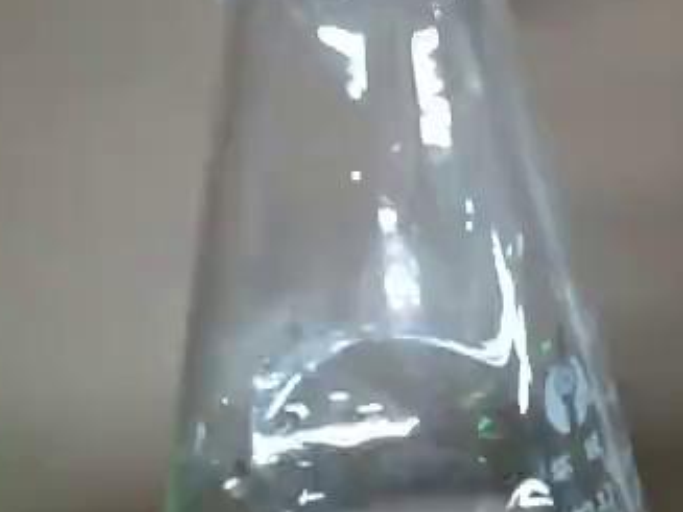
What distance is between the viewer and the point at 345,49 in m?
0.27

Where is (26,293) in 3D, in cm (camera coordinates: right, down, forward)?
(-16.7, 2.0, 46.7)

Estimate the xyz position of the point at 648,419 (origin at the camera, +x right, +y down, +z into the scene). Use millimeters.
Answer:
(203, 108, 510)

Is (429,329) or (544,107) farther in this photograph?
(544,107)

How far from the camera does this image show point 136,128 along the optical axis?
41.5 centimetres

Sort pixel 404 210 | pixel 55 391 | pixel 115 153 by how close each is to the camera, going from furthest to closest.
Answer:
1. pixel 55 391
2. pixel 115 153
3. pixel 404 210

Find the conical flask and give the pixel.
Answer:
(406, 379)

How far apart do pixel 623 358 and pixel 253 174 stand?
275 millimetres

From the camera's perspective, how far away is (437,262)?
329mm

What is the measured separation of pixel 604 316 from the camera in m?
0.47

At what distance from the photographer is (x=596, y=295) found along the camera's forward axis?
0.46 metres

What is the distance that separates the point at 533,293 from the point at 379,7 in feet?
0.59

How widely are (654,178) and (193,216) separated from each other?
247 millimetres

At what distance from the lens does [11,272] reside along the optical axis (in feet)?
1.51

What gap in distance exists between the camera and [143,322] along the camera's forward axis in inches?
18.73

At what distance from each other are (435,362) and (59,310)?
0.25 meters

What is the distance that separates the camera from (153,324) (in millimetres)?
477

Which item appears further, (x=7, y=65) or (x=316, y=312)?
(x=7, y=65)
